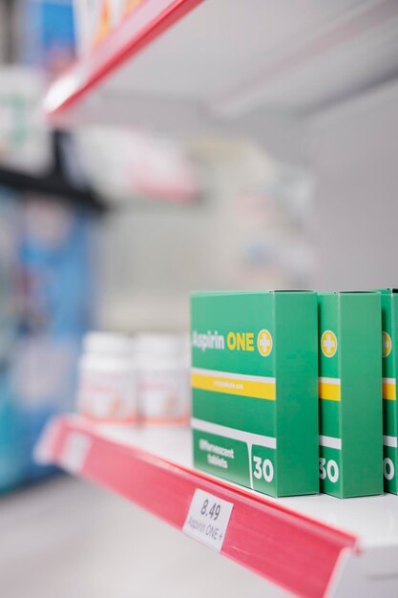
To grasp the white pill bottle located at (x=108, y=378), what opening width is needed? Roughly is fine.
5 centimetres
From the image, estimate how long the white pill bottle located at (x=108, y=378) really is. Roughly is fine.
8 centimetres
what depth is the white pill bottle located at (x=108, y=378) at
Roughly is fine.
102 centimetres
